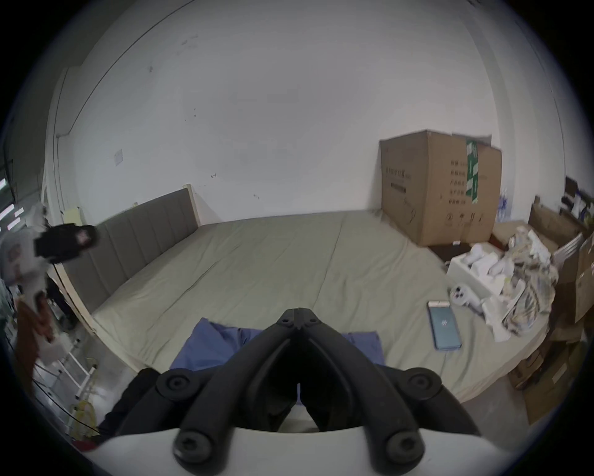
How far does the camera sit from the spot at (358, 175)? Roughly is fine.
113 cm.
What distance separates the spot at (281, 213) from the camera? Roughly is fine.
131 cm.
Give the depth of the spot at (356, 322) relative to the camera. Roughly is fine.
39 cm.
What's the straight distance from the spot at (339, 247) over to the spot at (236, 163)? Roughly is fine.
97 cm.
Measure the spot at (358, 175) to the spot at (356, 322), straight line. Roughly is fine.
102 cm.
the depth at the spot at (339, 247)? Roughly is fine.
74 cm.
